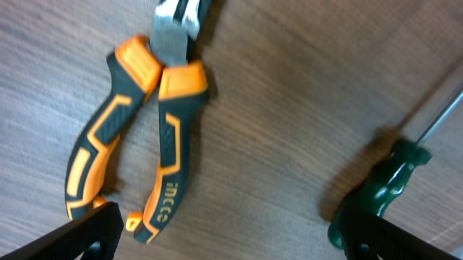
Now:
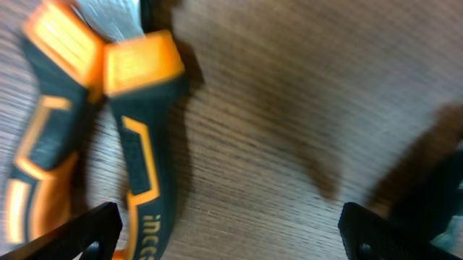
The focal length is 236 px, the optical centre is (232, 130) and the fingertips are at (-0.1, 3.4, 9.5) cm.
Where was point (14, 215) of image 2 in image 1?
[75, 175]
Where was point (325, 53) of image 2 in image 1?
[302, 83]
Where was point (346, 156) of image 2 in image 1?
[311, 156]
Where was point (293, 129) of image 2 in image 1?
[276, 133]
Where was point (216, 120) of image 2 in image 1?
[223, 121]
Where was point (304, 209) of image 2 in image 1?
[280, 195]
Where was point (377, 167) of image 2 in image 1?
[333, 167]
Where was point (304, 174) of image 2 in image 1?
[281, 167]
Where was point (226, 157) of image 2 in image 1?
[226, 149]
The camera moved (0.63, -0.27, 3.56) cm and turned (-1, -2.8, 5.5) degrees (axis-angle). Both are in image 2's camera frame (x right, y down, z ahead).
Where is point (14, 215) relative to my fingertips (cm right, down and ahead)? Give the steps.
Same point in image 1: (75, 175)
Lens distortion: small
Corrected for the turn = (75, 175) rotated by (1, 2.8, -5.5) degrees = (96, 183)
Parallax in x = 96 - 14 = 82 px
Pixels from centre = 96 - 232 = -136 px
Depth = (focal length × move right - pixels from centre × move ahead) / parallax = (236 × 0.63 - (-136) × 3.56) / 82 = (148.68 - (-484.16)) / 82 = 632.84 / 82 = 7.7 cm
Right of the camera ≈ -7.3 cm
Down from the camera ≈ 2.8 cm
Offset = (right, down, depth) - fingertips = (-7.3, 2.8, 7.7) - (-0.1, 3.4, 9.5) = (-7.2, -0.6, -1.8) cm
If I closed now, would that point be between the fingertips? no
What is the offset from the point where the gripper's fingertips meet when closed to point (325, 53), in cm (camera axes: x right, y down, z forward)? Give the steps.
Same point in image 1: (302, 83)
Lens distortion: small
Corrected for the turn = (302, 83) rotated by (1, 2.8, -5.5) degrees = (310, 71)
Parallax in y = 71 - 53 = 18 px
Pixels from centre = 71 - 130 = -59 px
Depth = (focal length × move down - pixels from centre × move ahead) / parallax = (236 × (-0.27) - (-59) × 3.56) / 18 = (-63.72 - (-210.04)) / 18 = 146.32 / 18 = 8.1 cm
Right of the camera = (x - centre x) × depth / focal length = (325 - 232) × 8.1 / 236 = 3.2 cm
Down from the camera = (y - centre y) × depth / focal length = (53 - 130) × 8.1 / 236 = -2.6 cm
Offset = (right, down, depth) - fingertips = (3.2, -2.6, 8.1) - (-0.1, 3.4, 9.5) = (3.3, -6.0, -1.4) cm
If I closed now, would that point be between the fingertips? no
